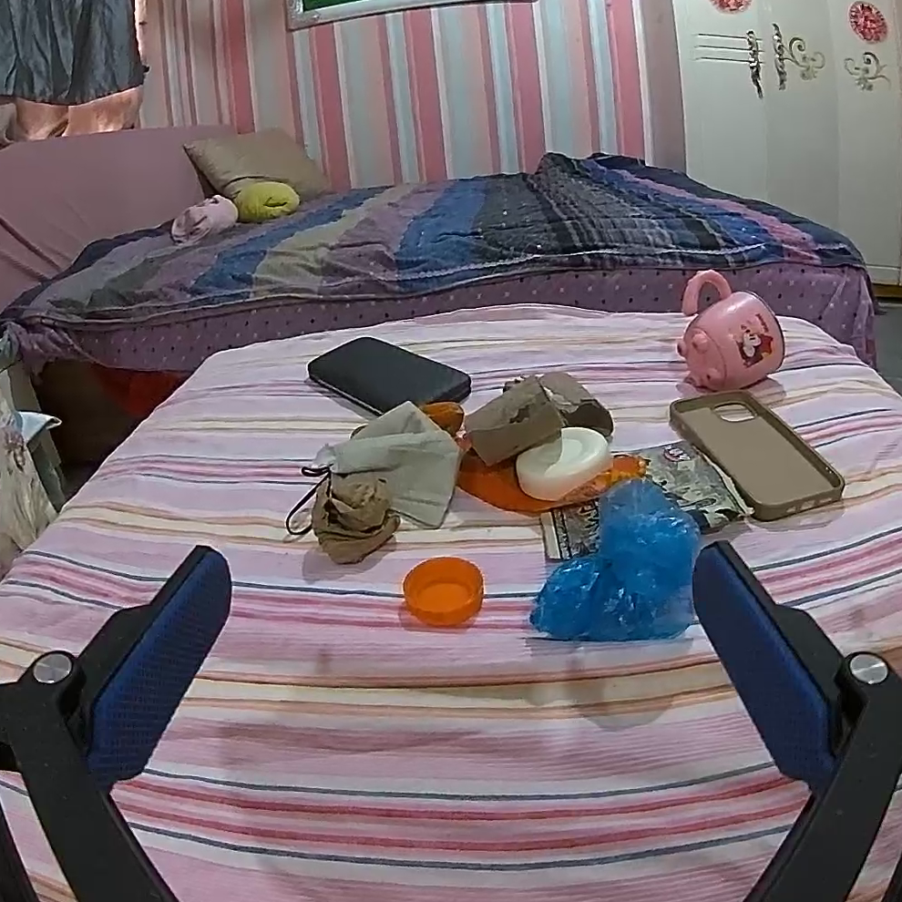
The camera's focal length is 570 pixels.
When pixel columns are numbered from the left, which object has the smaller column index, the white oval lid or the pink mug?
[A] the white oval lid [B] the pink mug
[A]

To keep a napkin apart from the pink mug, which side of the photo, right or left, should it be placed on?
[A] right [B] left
[B]

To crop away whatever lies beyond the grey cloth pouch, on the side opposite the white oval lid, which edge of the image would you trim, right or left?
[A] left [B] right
[A]

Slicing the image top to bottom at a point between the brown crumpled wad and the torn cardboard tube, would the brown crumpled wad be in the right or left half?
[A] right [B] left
[B]

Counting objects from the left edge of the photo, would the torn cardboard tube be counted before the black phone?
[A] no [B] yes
[A]

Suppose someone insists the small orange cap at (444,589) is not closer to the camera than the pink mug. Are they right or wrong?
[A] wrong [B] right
[A]

